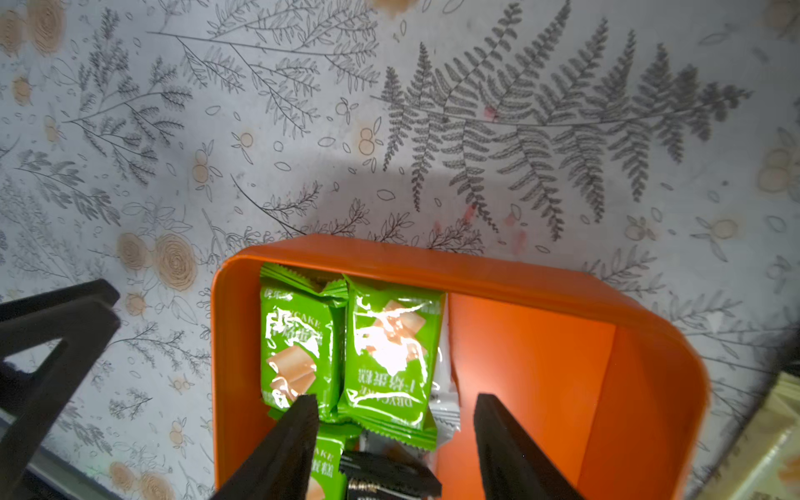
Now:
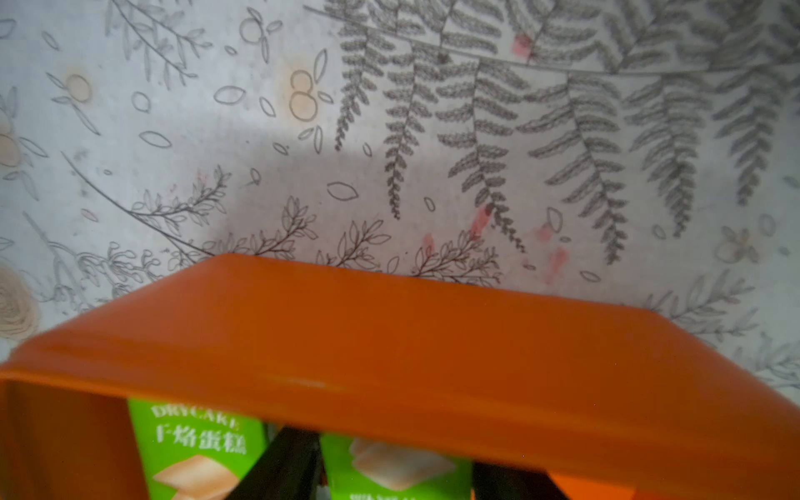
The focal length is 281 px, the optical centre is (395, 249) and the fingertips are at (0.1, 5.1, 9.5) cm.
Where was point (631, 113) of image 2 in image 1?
[557, 147]
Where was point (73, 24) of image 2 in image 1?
[250, 107]
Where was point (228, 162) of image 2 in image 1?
[321, 178]
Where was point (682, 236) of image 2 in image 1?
[601, 222]
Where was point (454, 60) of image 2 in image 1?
[451, 120]
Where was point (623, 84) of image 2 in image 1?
[550, 131]
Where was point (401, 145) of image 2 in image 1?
[421, 167]
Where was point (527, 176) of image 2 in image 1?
[497, 185]
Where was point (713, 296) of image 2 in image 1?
[629, 264]
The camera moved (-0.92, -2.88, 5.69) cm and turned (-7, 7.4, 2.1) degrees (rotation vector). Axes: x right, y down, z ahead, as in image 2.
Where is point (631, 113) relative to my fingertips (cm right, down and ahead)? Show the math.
Same point in image 1: (557, 147)
Lens distortion: small
Without the rotation = (557, 147) rotated by (7, -7.4, -2.1) degrees = (514, 109)
Parallax in x = 514 - 631 = -117 px
Pixels from centre = 514 - 395 = 119 px
Depth = (focal length × move right - pixels from centre × move ahead) / parallax = (281 × (-0.92) - 119 × 5.69) / (-117) = (-258.52 - 677.11) / (-117) = -935.63 / (-117) = 8.0 cm
Right of the camera ≈ 6.7 cm
Down from the camera ≈ -3.6 cm
From the fingertips = (right, down, depth) - fingertips = (6.7, -3.6, 8.0) - (0.1, 5.1, 9.5) = (6.6, -8.7, -1.5) cm
Would the fingertips close on that exact spot? no
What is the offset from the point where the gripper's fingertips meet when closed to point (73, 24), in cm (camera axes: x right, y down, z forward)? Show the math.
Same point in image 1: (250, 107)
Lens distortion: small
Without the rotation = (250, 107) rotated by (7, -7.4, -2.1) degrees = (180, 53)
Parallax in x = 180 - 73 = 107 px
Pixels from centre = 180 - 395 = -215 px
Depth = (focal length × move right - pixels from centre × move ahead) / parallax = (281 × (-0.92) - (-215) × 5.69) / 107 = (-258.52 - (-1223.35)) / 107 = 964.83 / 107 = 9.0 cm
Right of the camera ≈ -10.3 cm
Down from the camera ≈ -6.7 cm
From the fingertips = (right, down, depth) - fingertips = (-10.3, -6.7, 9.0) - (0.1, 5.1, 9.5) = (-10.4, -11.8, -0.5) cm
Would the fingertips close on that exact spot? no
